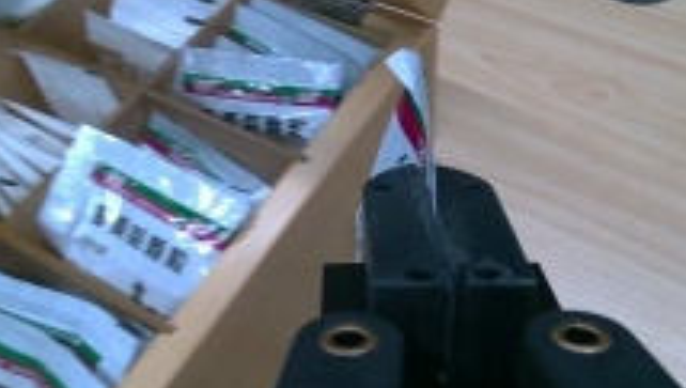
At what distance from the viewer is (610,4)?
1.222 feet

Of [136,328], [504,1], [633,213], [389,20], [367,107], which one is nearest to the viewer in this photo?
[136,328]

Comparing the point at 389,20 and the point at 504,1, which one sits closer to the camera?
the point at 389,20

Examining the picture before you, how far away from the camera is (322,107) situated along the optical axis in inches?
9.56

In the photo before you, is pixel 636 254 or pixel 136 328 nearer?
pixel 136 328

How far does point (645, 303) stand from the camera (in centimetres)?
27.0

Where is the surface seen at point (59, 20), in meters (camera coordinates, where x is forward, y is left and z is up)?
(0.293, 0.119, 0.073)

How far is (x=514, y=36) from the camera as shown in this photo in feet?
1.192

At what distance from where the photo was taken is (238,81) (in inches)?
10.01

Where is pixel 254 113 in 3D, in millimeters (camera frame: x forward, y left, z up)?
(250, 31, 29)

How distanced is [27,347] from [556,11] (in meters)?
0.305

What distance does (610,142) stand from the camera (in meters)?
0.318

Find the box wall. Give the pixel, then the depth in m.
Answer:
[232,335], 0.210 m

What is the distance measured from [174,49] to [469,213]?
0.648 feet

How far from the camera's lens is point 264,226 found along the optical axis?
0.215 meters

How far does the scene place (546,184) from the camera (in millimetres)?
307

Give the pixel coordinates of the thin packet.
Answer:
[411, 117]

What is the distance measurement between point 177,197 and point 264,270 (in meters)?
0.036

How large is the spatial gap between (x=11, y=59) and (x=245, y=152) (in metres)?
0.108
